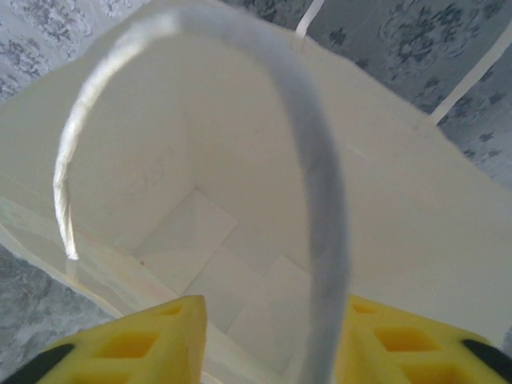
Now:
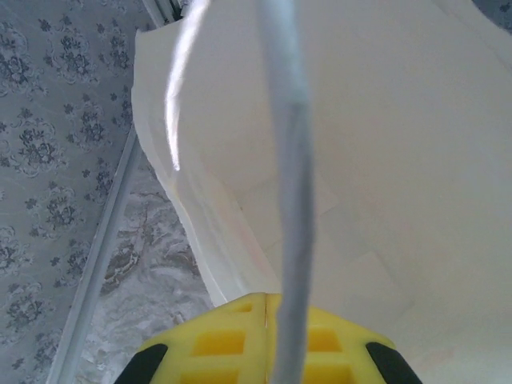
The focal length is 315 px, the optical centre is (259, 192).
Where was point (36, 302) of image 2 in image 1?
out of view
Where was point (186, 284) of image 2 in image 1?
out of view
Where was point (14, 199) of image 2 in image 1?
out of view
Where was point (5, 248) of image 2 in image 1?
out of view
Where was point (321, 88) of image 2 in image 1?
out of view
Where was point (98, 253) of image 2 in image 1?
out of view
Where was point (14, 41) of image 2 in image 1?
out of view
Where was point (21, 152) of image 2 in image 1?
out of view
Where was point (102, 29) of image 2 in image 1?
out of view
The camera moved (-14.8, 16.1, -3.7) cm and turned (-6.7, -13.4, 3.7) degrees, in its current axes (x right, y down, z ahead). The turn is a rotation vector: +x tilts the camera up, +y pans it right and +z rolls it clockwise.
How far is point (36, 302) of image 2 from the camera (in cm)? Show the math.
Match in image 1: out of view, so can't triangulate
Estimated depth: about 36.5 cm
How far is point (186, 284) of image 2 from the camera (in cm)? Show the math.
Match in image 1: out of view, so can't triangulate
Estimated depth: about 36.9 cm
